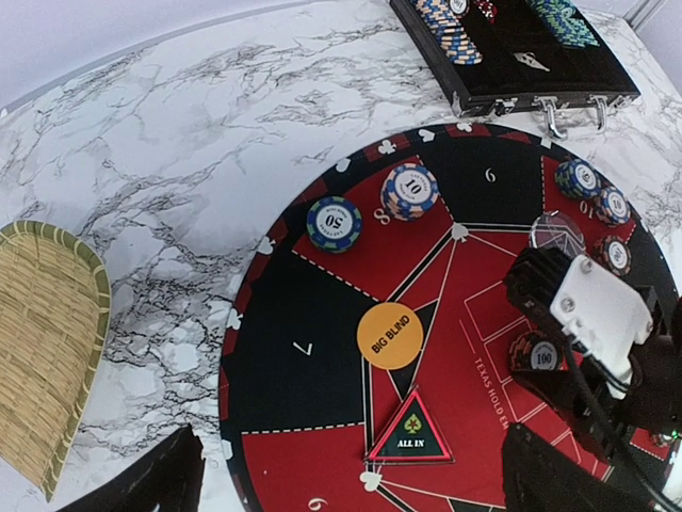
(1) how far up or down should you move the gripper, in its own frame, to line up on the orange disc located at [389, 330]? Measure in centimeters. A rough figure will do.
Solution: down by 6 centimeters
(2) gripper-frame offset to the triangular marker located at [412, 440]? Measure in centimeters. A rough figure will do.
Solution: right by 5 centimeters; down by 13 centimeters; forward by 10 centimeters
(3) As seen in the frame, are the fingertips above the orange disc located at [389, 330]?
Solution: no
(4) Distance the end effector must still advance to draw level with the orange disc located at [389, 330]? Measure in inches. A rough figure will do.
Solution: 6 inches
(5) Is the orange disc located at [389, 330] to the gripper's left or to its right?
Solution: right
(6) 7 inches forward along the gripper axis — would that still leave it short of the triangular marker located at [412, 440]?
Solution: no
